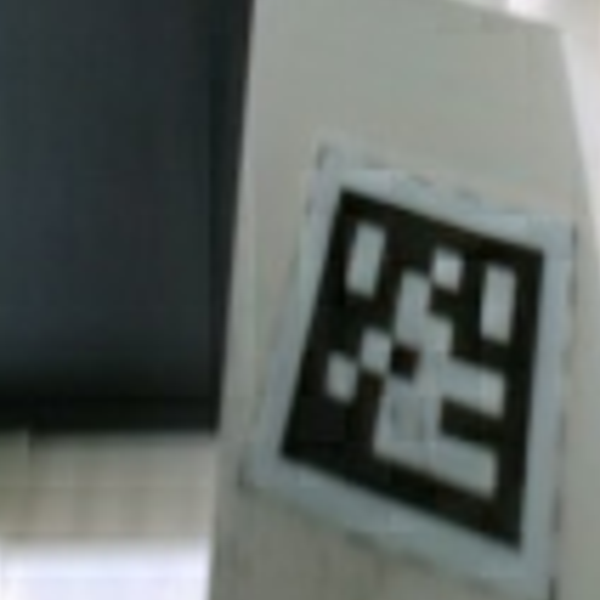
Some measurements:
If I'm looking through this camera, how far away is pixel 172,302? 7.5 inches.
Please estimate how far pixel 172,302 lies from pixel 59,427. 1.1 inches.
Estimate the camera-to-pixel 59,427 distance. 7.6 inches.
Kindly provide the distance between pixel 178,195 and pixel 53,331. 1.2 inches.
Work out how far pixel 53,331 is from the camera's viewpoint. 7.4 inches.
